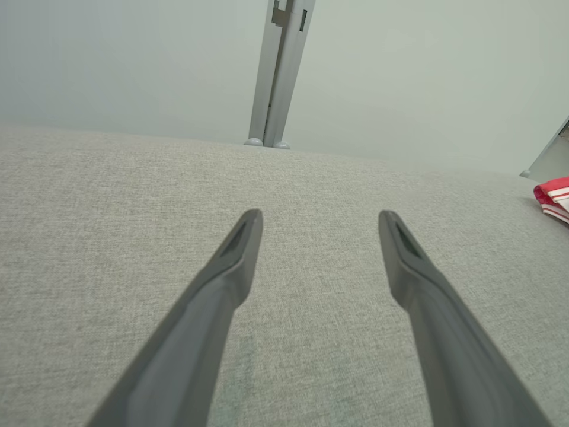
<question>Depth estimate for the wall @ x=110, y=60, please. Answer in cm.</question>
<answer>48.2</answer>
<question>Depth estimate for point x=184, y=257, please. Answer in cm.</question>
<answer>18.2</answer>
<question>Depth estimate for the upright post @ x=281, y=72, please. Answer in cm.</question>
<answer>56.0</answer>
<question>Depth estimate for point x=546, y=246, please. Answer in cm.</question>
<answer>28.8</answer>
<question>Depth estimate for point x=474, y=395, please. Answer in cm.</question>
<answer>4.9</answer>
